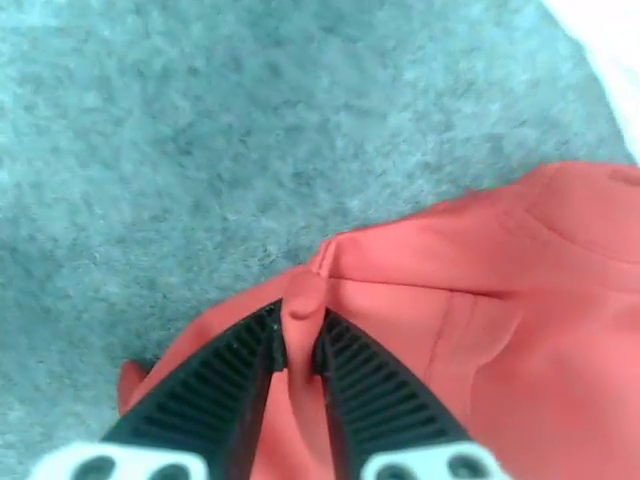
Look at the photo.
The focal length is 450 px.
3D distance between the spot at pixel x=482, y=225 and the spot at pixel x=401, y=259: 2.6cm
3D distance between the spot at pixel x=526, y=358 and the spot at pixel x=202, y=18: 13.9cm
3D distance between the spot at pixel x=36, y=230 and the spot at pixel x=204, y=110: 6.2cm
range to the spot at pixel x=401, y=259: 13.5cm
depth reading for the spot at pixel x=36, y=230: 13.4cm
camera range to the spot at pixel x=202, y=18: 11.9cm
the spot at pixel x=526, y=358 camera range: 14.6cm
